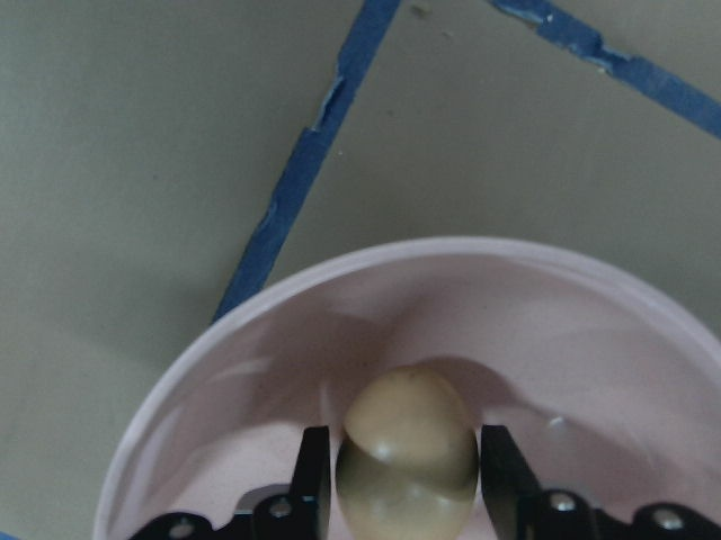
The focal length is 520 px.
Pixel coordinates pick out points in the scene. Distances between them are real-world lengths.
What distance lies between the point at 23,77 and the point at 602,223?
0.18 meters

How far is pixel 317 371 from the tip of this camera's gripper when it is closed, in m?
0.04

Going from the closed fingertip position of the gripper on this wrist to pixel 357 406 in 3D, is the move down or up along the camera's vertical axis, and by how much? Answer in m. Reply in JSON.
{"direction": "up", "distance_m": 0.018}

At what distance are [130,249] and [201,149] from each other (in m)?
0.04

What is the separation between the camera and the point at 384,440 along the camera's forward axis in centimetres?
14.3

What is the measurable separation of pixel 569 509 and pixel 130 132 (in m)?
0.15

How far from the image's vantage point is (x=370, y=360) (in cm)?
16.6

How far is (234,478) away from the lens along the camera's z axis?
0.533 ft

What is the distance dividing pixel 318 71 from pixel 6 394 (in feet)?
0.47

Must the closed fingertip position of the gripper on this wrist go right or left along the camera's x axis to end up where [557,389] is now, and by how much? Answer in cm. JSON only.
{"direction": "right", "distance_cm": 4.8}

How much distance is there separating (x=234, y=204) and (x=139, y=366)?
0.06 meters

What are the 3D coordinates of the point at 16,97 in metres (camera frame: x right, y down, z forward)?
(-0.105, -0.052, 0.155)

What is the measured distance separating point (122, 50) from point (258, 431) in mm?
123

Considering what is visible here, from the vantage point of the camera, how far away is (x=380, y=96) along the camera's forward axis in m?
0.16

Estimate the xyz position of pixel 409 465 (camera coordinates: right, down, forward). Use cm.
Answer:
(1.2, 5.3, 14.0)

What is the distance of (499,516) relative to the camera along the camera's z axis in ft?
0.44

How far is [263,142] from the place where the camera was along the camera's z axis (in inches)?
6.34

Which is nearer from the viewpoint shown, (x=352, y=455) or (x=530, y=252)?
(x=352, y=455)

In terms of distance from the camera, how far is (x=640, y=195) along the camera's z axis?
169mm

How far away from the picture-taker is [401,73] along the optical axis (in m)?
0.16

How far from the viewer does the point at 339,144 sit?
162mm

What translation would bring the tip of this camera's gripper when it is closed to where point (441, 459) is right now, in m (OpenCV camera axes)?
(0.009, -0.007, -0.019)

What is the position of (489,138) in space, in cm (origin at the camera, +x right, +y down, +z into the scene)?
(3.9, -4.1, 16.4)
